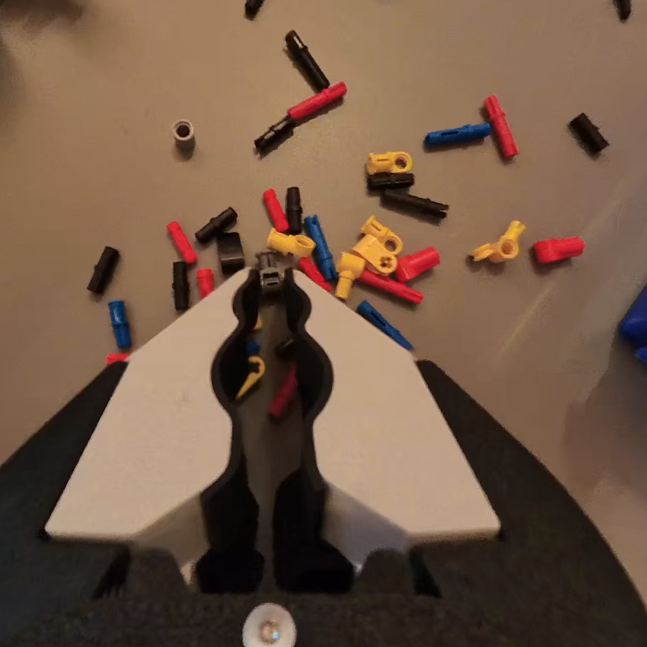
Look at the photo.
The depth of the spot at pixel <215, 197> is 15.8 centimeters.
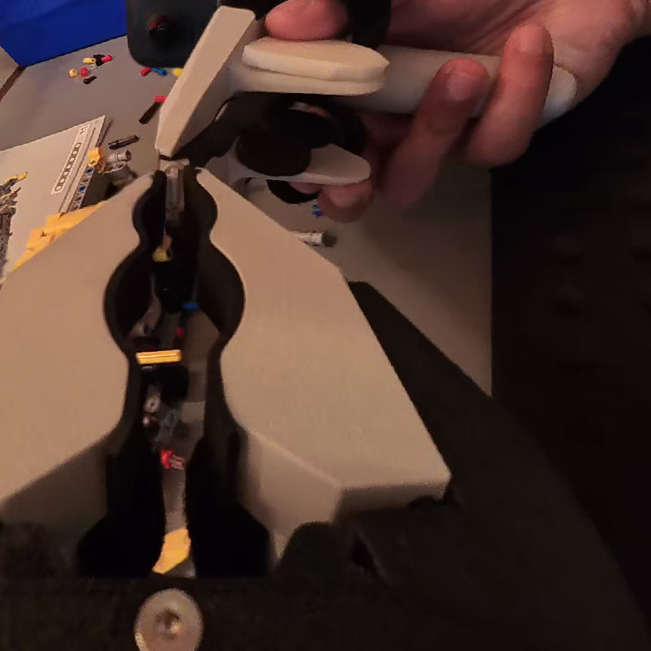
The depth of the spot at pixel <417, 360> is 8.9 centimeters.
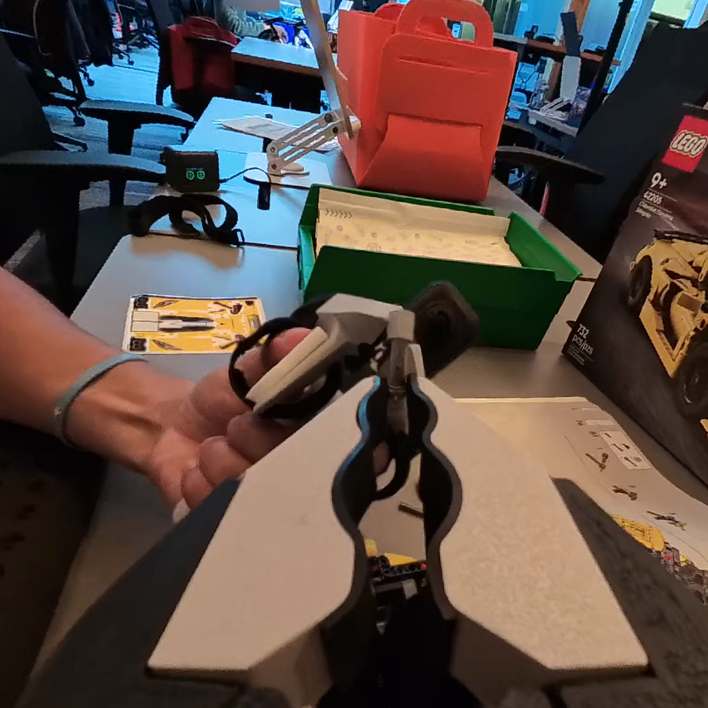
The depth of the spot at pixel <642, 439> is 46.5 centimeters.
